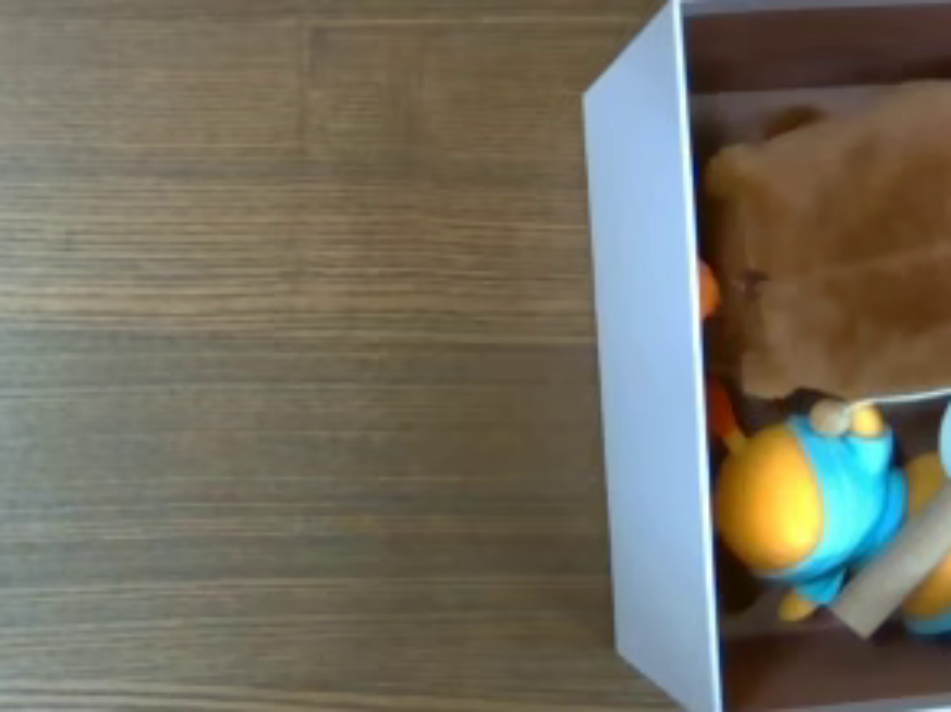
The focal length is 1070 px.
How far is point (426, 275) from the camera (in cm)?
35.6
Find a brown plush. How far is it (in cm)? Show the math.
Position in the image: (884, 253)
Opposite edges: (875, 102), (897, 388)
Apparent span = √((897 - 875)² + (388 - 102)²) = 287 px
Real span ≈ 7.9 cm
Depth = focal length · real span / apparent span = 1070 · 7.9 / 287 = 29.5 cm
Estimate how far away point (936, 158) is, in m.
0.284
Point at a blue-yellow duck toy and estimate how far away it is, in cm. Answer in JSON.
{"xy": [818, 501], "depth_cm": 31.5}
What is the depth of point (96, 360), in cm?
35.0
